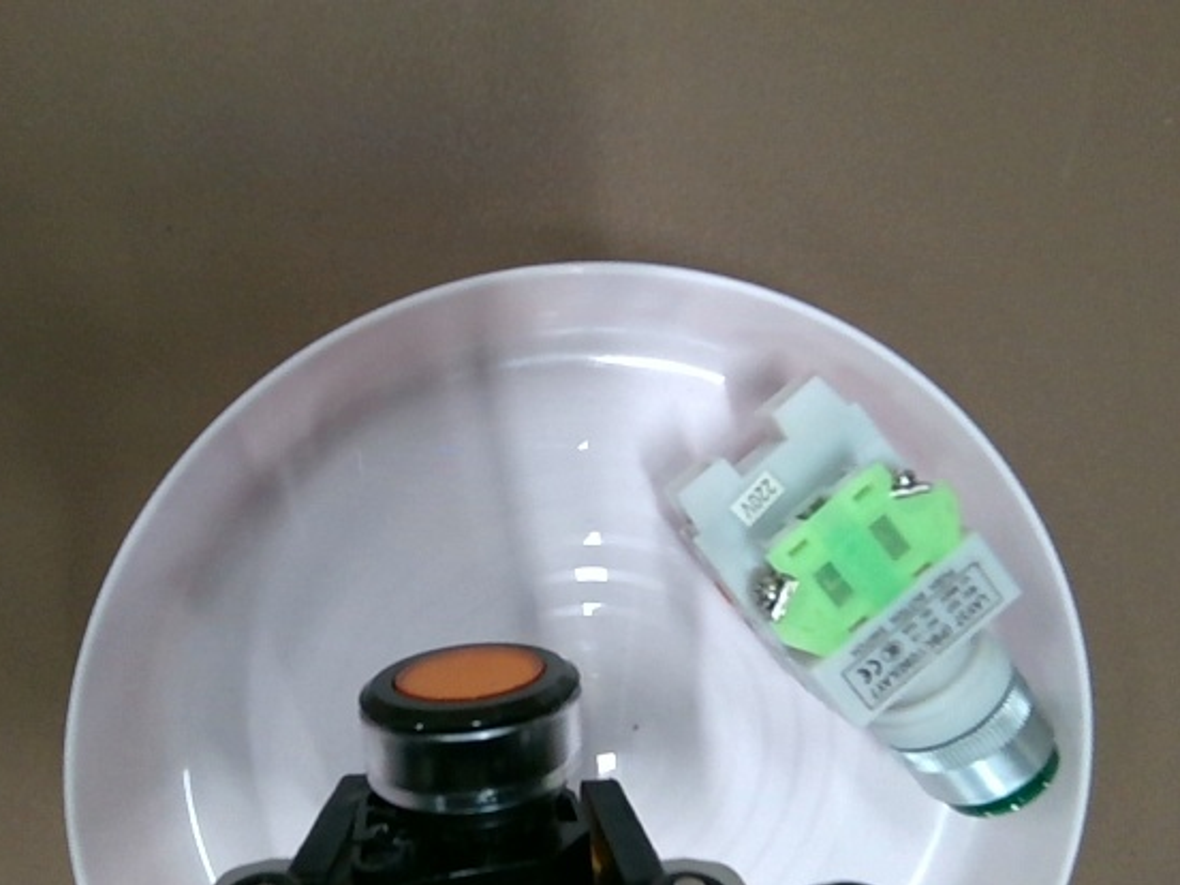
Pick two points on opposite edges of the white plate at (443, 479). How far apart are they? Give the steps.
Real size ≈ 17.1 cm
Edges: (111, 568), (1082, 649)
Apparent size = √((1082 − 111)² + (649 − 568)²) = 974 px
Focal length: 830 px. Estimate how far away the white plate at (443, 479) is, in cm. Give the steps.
Distance = focal length × real size / apparent size = 830 × 17.1 / 974 = 14.6 cm
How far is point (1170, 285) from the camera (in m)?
0.162
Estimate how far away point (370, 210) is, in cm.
14.8
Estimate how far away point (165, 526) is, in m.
0.139
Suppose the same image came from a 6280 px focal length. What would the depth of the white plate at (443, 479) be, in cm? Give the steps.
Distance = focal length × real size / apparent size = 6280 × 17.1 / 974 = 110.3 cm
